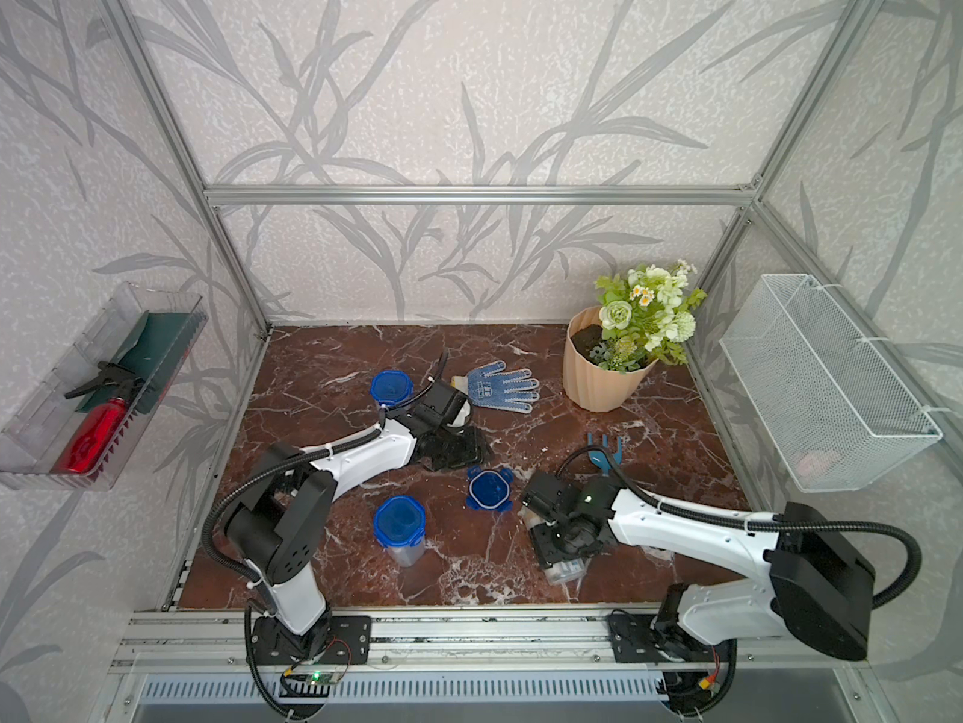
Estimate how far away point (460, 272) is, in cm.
115.3
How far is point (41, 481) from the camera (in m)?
0.551
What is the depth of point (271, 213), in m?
1.012
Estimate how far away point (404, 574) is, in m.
0.823
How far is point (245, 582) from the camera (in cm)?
51.2
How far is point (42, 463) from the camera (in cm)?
60.7
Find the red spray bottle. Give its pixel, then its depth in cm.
(91, 437), 59.7 cm
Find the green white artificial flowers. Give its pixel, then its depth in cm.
(646, 314), 87.3 cm
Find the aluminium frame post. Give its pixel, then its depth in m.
(189, 161), 0.887 m
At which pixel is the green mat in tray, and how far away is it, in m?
(159, 341), 0.775 m
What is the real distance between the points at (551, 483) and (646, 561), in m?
0.333
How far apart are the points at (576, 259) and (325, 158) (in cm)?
63.3
